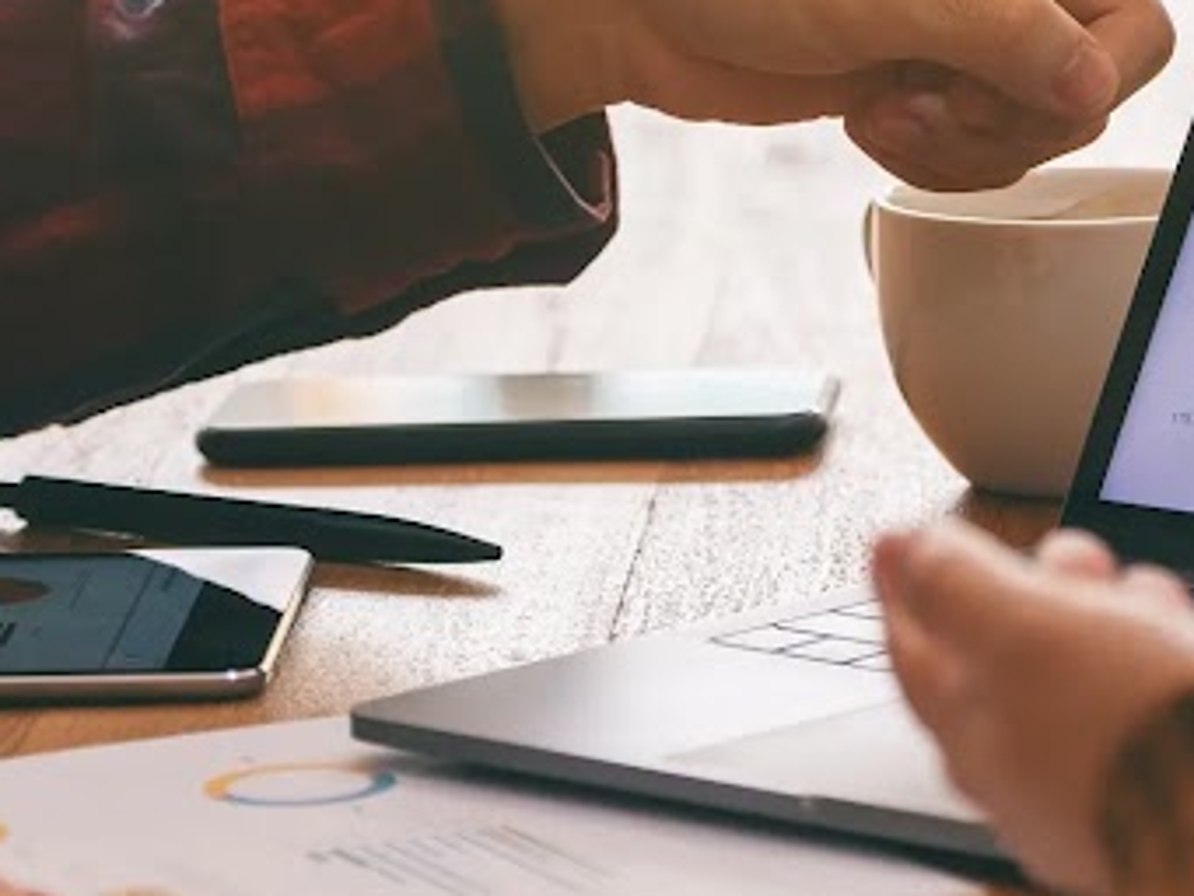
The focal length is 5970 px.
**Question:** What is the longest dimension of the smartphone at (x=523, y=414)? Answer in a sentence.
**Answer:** Lengthwise, the smartphone at (x=523, y=414) comes in at around 0.15 m.

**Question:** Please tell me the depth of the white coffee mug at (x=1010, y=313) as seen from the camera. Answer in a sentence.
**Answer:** In camera coordinates, the white coffee mug at (x=1010, y=313) has a depth of 1.36 m.

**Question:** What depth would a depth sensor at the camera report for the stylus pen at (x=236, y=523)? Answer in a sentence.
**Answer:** The distance from the camera to the stylus pen at (x=236, y=523) is 1.36 m.

